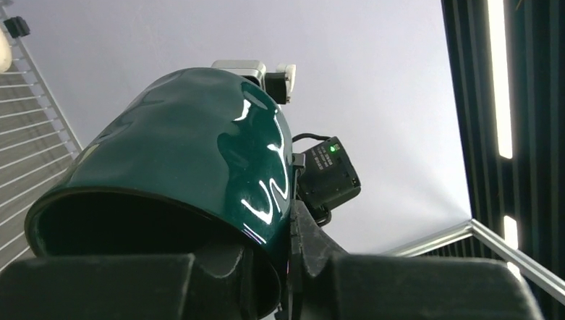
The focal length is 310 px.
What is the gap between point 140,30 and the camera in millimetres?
660

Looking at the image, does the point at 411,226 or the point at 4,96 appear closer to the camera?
the point at 4,96

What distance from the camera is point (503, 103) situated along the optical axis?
2053 mm

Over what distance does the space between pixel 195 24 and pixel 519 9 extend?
1.904 meters

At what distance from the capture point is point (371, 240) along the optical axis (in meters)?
0.928

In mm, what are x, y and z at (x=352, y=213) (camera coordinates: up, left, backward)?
(-151, -199, -888)

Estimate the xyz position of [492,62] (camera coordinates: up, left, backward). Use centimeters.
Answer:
(61.9, -133.5, -200.6)

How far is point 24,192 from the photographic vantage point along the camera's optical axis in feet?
1.707

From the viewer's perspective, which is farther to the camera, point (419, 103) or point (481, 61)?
point (481, 61)

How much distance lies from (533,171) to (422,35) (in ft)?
5.975

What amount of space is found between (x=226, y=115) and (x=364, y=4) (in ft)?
2.314

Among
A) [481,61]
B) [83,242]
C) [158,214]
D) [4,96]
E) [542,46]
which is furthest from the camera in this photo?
[481,61]

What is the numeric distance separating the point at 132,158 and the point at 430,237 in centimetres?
102.3

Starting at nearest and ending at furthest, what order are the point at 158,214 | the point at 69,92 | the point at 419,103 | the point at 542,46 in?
1. the point at 158,214
2. the point at 69,92
3. the point at 419,103
4. the point at 542,46

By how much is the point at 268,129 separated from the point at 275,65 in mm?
630

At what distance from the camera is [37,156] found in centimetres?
58.3

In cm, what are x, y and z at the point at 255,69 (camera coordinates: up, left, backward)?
(6.4, 1.9, -22.1)

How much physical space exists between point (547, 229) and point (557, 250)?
0.470 ft

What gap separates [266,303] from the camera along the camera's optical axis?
0.113m

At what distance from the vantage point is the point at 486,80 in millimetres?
2147

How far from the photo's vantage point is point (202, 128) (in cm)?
10.6

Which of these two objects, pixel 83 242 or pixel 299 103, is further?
pixel 299 103

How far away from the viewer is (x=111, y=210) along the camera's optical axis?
0.133 m
